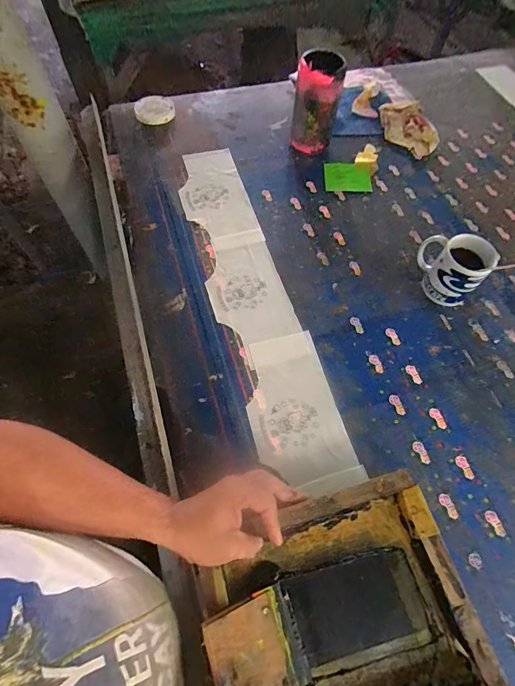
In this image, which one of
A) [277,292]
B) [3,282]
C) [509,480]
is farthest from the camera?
[3,282]

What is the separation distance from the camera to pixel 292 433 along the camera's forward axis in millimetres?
548

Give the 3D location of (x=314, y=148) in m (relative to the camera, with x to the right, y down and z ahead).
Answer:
(0.131, -0.450, 0.839)

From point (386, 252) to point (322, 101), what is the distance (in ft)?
1.139

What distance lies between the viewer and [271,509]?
0.419 m

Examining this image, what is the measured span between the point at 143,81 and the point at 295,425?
67.90 inches

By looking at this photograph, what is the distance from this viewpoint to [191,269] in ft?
2.239

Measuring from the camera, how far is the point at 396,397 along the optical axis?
0.577 m

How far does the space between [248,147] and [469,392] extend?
715 mm

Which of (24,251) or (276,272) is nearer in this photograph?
(276,272)

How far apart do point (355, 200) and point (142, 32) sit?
1.180 metres

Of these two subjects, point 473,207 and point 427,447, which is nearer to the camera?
point 427,447

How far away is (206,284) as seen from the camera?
0.665 metres

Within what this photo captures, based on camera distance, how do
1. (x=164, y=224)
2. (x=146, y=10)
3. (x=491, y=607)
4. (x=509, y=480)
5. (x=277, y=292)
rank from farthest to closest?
(x=146, y=10) → (x=164, y=224) → (x=277, y=292) → (x=509, y=480) → (x=491, y=607)

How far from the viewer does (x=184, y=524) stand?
1.326 ft

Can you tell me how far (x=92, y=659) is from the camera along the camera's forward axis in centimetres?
28.9

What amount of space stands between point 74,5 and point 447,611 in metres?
1.855

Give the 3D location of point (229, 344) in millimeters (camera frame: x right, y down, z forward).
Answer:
(-48, 3, 610)

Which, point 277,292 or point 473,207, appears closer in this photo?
point 277,292

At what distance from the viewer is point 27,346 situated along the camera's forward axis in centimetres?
172.9

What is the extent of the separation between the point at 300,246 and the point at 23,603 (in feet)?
2.121

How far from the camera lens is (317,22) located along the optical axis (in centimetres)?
163.6

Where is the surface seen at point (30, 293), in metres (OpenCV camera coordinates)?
(-1.149, -0.249, 1.840)
